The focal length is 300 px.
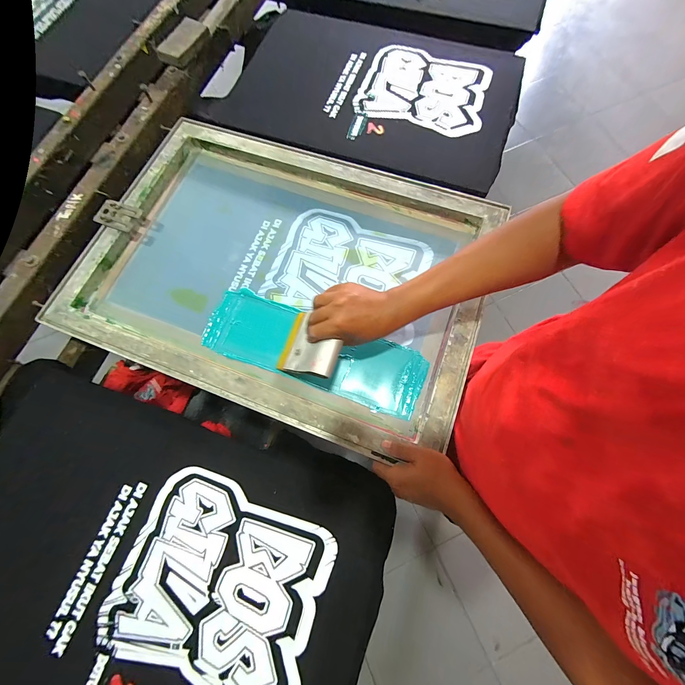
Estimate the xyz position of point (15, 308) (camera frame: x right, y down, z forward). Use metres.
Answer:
(-0.540, -0.056, 0.491)

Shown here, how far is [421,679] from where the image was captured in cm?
114.3

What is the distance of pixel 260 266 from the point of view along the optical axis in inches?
20.93

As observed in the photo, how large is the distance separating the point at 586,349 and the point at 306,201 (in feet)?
1.669

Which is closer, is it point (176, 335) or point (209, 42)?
point (176, 335)

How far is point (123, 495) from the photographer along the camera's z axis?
1.393 ft

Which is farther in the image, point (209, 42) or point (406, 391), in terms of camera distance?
point (209, 42)

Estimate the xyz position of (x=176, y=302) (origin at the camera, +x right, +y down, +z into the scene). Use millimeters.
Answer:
(-290, -70, 518)

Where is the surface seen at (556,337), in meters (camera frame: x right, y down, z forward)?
(0.200, -0.005, 0.278)

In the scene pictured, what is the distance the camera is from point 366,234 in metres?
0.543

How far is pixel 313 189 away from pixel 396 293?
32.3 cm

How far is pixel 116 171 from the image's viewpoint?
565mm

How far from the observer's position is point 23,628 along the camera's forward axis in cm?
47.4

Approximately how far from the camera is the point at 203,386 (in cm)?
44.9

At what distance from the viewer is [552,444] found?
25.9 cm

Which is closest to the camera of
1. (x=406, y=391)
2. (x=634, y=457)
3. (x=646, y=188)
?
(x=634, y=457)

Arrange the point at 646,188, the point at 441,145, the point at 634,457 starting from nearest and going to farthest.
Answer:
the point at 634,457 → the point at 646,188 → the point at 441,145

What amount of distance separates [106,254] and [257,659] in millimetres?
643

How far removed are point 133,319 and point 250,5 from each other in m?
0.847

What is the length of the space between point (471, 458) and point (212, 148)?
0.722m

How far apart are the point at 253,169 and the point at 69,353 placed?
1.596ft

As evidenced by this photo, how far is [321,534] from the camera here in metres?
0.408
